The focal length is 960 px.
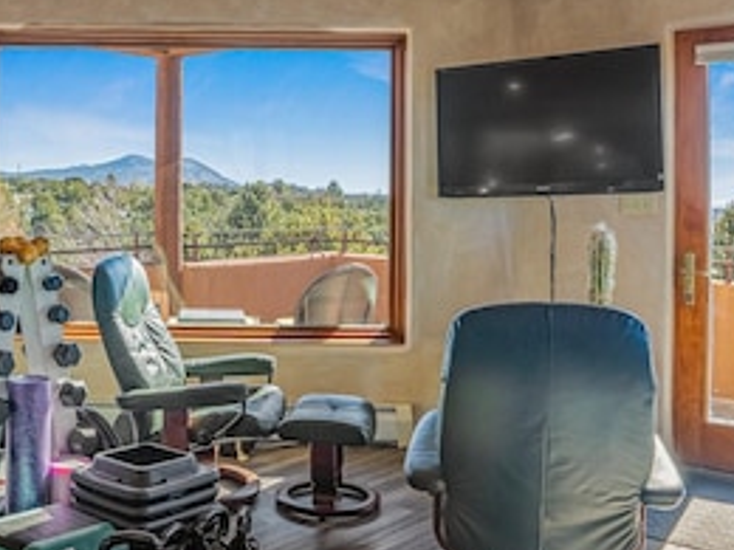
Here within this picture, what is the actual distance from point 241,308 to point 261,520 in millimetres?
1544

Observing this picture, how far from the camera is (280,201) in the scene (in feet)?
17.1

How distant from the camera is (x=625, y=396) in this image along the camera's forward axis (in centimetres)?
277

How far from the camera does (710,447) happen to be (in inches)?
191

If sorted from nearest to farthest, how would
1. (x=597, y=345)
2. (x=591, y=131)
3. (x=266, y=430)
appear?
(x=597, y=345)
(x=266, y=430)
(x=591, y=131)

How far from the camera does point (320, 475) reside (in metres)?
4.03

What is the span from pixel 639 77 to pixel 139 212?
8.34 feet

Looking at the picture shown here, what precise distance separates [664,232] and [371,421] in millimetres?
1827

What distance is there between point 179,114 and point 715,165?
8.68 feet

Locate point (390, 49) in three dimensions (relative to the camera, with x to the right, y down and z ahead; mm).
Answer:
(116, -1228, 5205)

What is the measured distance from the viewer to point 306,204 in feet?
17.2

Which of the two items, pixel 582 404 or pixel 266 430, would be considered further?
pixel 266 430

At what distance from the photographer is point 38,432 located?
3.22m

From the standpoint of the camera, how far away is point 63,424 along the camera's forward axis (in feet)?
13.3

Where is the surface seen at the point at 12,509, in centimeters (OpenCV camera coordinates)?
(-122, 81, 321)

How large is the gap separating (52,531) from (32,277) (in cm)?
86

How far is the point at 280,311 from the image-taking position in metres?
5.22

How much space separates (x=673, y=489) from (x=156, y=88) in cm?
332

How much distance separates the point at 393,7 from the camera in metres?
5.01

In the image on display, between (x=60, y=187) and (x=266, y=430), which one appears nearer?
(x=266, y=430)

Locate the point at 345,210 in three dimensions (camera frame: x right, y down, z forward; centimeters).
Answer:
(-13, -36, 527)

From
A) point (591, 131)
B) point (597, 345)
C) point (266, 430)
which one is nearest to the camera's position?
point (597, 345)

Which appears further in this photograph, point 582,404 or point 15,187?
point 15,187
